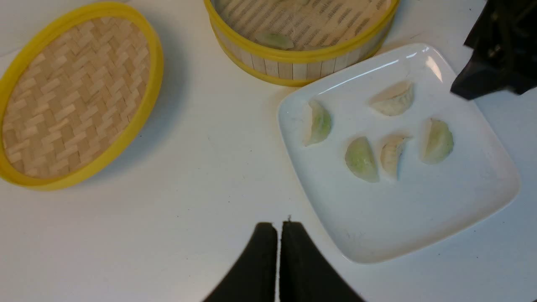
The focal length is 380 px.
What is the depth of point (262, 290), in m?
0.08
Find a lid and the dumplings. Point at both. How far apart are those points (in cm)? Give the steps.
Lid: at (79, 97), depth ≈ 50.5 cm
Dumplings: at (363, 159), depth ≈ 45.3 cm
Gap in the image plane ≈ 37.3 cm
Depth gap = 50.5 - 45.3 = 5.2 cm
Distance = √(gap in the image plane² + depth gap²) = √(37.3² + 5.2²) = 37.7 cm
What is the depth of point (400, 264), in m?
0.43
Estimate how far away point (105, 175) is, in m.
0.49
